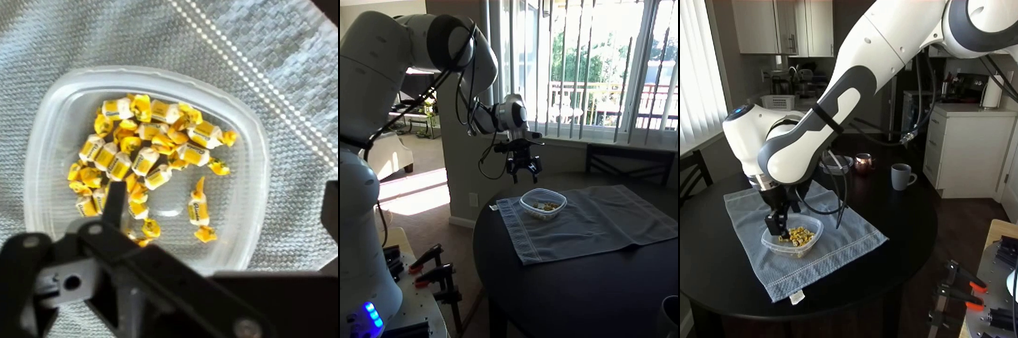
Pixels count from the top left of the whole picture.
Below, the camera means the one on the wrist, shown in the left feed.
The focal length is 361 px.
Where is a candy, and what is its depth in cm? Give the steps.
Location: (145, 161)
Edges: (135, 172), (153, 149)
Size in the image = √((153 − 135)² + (172 − 149)²) = 29 px
Physical size ≈ 2.4 cm
Distance = focal length × physical size ÷ size in the image = 361 × 2.4 ÷ 29 = 29.9 cm
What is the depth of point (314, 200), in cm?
27.4
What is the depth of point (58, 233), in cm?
30.0
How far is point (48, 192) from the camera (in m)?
0.282
